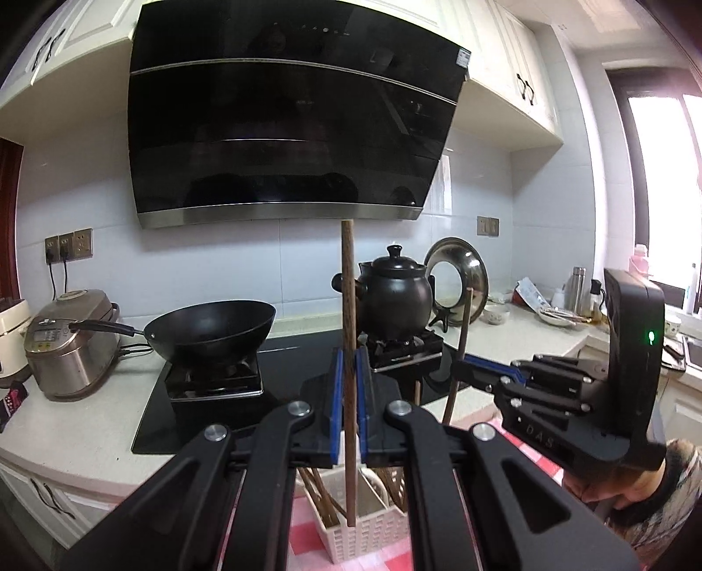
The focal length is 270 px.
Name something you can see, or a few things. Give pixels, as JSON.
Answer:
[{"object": "brown wooden chopstick", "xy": [348, 284]}, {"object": "white slotted basket", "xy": [363, 534]}]

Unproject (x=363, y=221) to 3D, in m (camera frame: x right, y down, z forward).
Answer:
(0.050, -0.241, 0.946)

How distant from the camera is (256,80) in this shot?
0.459 m

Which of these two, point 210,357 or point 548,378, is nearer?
point 548,378

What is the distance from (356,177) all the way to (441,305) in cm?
52.1

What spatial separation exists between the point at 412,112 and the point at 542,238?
3.167ft

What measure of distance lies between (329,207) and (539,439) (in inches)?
30.38

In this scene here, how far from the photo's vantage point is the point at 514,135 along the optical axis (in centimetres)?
94.5

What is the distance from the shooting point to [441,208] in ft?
3.494

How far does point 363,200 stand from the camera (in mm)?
805

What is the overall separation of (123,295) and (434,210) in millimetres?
1215

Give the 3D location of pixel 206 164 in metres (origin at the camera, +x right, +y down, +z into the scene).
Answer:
(-0.359, -0.314, 0.559)

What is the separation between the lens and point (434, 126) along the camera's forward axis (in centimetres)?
68.3

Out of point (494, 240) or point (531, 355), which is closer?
point (531, 355)

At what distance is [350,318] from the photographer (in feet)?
0.414

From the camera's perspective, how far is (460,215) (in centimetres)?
111.3

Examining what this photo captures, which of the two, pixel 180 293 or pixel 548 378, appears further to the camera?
pixel 180 293

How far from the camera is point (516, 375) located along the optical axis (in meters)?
0.163
